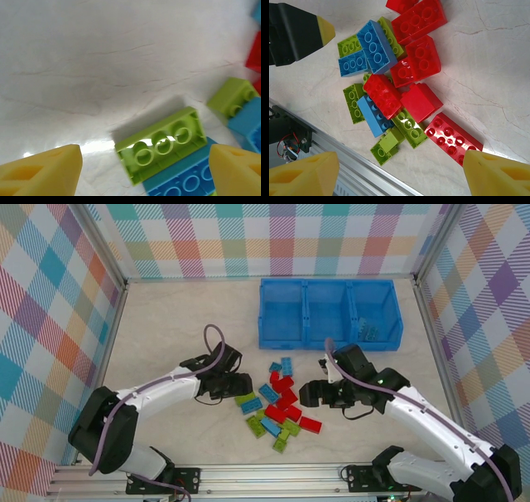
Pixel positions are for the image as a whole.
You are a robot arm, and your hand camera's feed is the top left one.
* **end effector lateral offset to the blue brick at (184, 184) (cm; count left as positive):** -2.7
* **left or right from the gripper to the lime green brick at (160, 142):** right
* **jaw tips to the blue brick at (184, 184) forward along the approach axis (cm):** 1.6
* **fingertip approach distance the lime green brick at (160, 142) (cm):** 3.1
